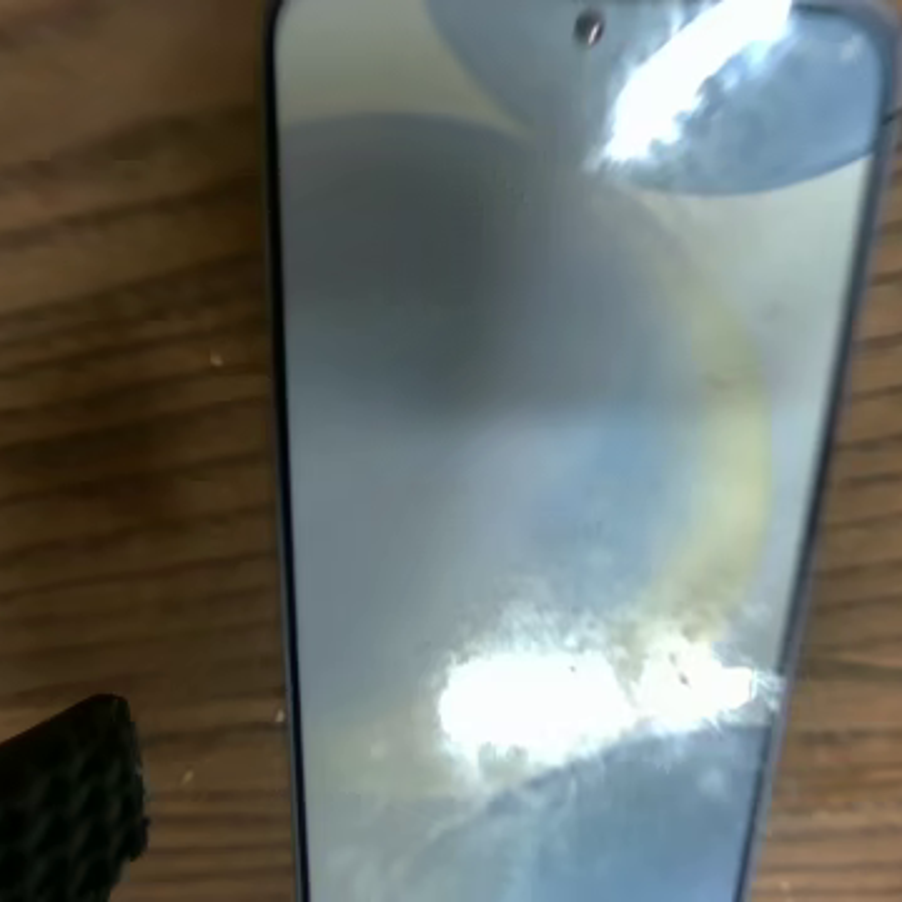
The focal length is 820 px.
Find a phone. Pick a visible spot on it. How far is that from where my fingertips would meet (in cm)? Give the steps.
Where the fingertips would meet: at (525, 740), depth ≈ 9.5 cm
Phone: at (577, 174), depth ≈ 9.8 cm
Forward = object depth - fingertip depth = 9.8 - 9.5 = 0.3 cm
Right of the fingertips ≈ 0.6 cm
Down from the fingertips ≈ -6.7 cm
Distance = sqrt(forward^2 + right^2 + down^2) = sqrt(0.3^2 + 0.6^2 + (-6.7)^2) = 6.7 cm
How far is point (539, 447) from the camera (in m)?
0.11
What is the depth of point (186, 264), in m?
0.11
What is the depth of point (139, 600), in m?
0.12
